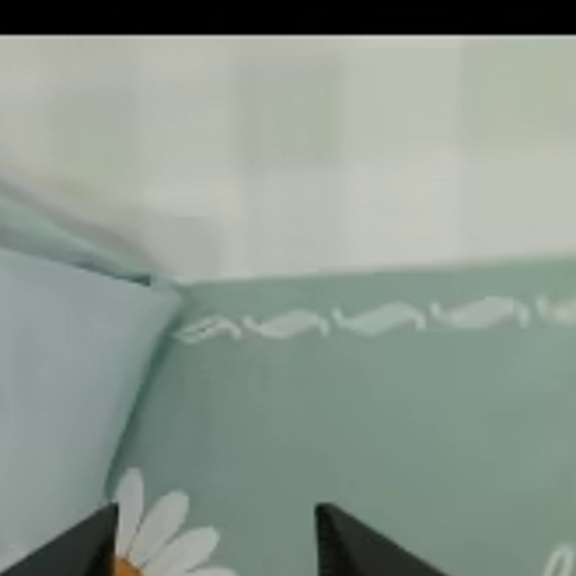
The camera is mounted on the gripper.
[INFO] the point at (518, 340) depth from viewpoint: 29.3 centimetres.
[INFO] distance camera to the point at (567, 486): 29.0 centimetres.
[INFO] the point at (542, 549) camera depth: 29.3 centimetres.
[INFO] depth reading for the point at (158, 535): 33.5 centimetres.
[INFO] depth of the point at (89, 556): 15.2 centimetres.
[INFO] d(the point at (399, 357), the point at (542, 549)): 8.6 centimetres.
